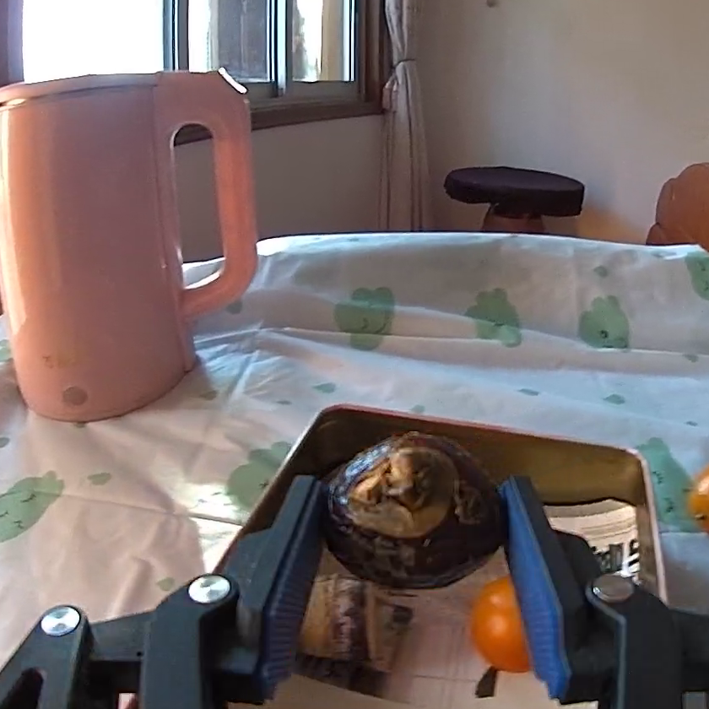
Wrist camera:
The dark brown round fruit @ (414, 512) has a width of 37 millimetres.
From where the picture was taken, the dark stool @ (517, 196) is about 1917 millimetres away.
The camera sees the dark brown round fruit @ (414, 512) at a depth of 100 millimetres.
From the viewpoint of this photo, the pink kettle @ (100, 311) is 272 millimetres away.
